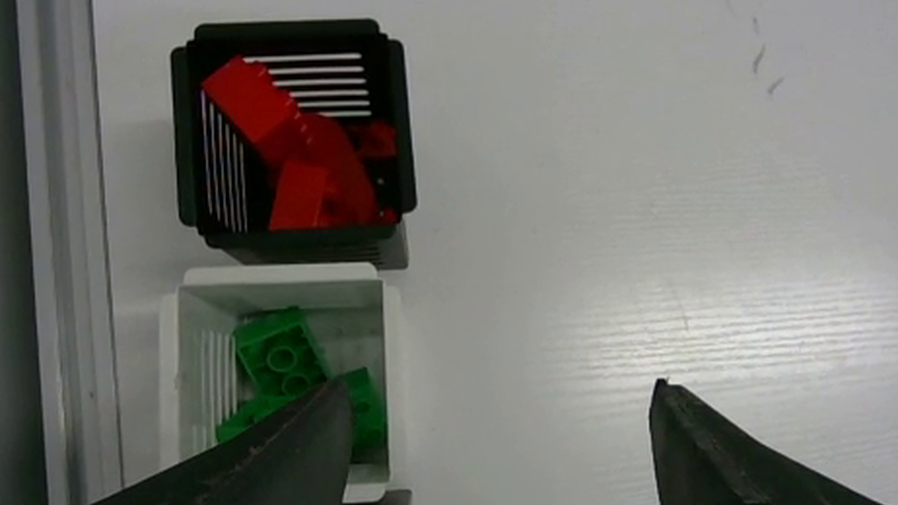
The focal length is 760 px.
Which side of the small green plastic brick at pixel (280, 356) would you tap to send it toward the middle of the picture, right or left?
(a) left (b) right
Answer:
a
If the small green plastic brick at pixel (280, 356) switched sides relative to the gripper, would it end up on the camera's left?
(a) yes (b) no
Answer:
b
